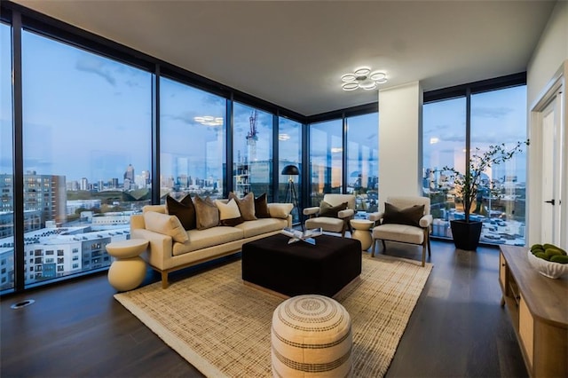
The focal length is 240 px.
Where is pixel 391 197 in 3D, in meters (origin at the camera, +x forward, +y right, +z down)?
(4.20, 1.85, 0.15)

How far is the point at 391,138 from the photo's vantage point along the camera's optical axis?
15.1 feet

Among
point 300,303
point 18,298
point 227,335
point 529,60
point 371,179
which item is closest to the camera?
point 300,303

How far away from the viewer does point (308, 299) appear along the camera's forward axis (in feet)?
4.90

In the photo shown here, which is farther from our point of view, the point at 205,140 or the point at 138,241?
the point at 205,140

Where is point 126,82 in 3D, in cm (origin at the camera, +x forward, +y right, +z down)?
(336, -216, -146)

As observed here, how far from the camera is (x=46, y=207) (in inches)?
108

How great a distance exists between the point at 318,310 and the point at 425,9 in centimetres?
295

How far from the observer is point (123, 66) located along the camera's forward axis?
10.9 feet

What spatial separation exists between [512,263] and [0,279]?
15.2 ft

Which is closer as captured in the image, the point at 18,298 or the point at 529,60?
the point at 18,298

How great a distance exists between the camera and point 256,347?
1.69 metres

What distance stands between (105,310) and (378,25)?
393 cm

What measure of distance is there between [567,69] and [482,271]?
7.39ft

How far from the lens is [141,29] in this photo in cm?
281

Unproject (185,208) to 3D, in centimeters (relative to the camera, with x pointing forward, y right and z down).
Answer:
(327, -132, 27)

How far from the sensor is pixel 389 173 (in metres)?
4.64

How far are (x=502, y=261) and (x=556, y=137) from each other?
141 centimetres

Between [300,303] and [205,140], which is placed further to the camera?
[205,140]

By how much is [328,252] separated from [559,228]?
2214mm

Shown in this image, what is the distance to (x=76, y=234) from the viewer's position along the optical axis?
9.74 feet

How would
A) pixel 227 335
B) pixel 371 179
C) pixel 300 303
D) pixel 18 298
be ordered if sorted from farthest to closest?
pixel 371 179 → pixel 18 298 → pixel 227 335 → pixel 300 303

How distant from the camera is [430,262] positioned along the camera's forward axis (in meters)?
3.43
